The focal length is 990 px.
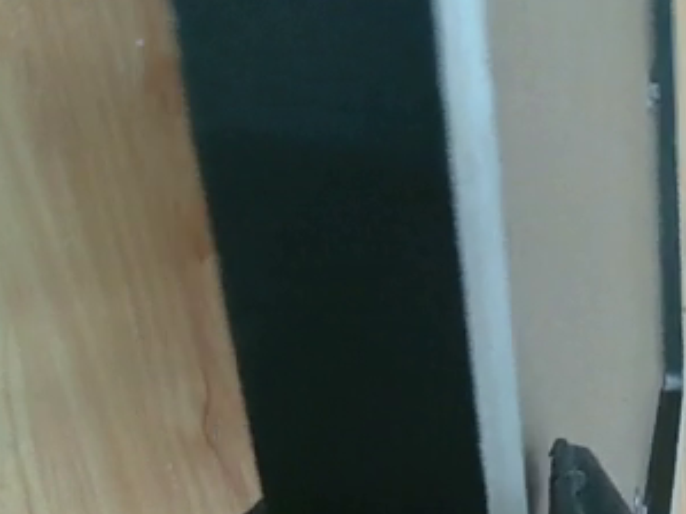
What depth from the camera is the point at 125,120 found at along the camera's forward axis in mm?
308

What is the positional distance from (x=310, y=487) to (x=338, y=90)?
31 millimetres

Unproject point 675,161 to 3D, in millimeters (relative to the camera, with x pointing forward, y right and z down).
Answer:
(397, 138, -40)

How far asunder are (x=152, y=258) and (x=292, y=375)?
24.7 centimetres

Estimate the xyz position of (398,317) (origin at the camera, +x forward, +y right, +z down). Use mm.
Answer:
(72, 4, 5)

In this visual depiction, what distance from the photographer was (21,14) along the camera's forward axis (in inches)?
11.48

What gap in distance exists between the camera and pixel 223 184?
0.072 m

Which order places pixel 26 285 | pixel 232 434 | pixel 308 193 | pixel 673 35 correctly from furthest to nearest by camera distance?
pixel 673 35 > pixel 232 434 > pixel 26 285 > pixel 308 193

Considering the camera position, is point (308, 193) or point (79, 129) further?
point (79, 129)

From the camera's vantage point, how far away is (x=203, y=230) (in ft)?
1.056

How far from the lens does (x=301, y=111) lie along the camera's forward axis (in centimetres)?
6.9

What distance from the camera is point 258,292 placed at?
0.074m

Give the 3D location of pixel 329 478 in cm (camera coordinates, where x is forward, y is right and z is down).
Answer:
(7.8, -0.1, 1.8)

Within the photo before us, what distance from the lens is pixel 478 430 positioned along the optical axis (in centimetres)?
7.4

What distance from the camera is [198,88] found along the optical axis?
0.071 metres

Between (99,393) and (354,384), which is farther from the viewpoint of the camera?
(99,393)

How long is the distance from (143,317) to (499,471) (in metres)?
0.250

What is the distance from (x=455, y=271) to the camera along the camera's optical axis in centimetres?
7.0

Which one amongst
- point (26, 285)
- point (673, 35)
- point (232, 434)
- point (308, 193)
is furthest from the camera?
point (673, 35)

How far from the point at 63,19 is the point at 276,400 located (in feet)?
0.799

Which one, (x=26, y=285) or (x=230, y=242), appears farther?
(x=26, y=285)
